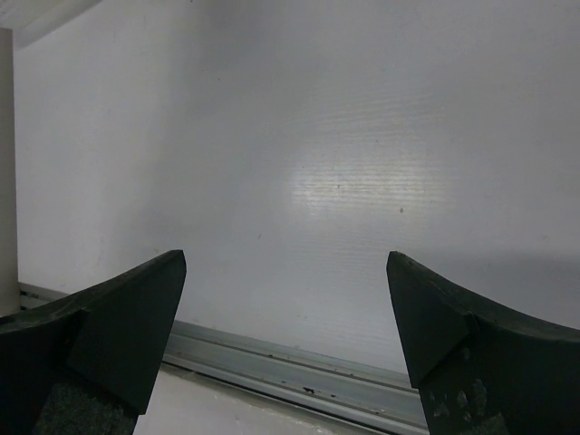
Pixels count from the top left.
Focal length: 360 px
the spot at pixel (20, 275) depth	64.5 centimetres
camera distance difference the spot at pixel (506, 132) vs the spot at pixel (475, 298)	16.1 centimetres
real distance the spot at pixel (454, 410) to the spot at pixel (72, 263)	60.7 centimetres
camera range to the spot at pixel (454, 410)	8.5 centimetres
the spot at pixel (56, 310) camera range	8.4 centimetres
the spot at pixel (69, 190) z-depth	54.9 centimetres
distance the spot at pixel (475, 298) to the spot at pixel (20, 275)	78.9 centimetres
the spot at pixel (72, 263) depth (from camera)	55.0 centimetres
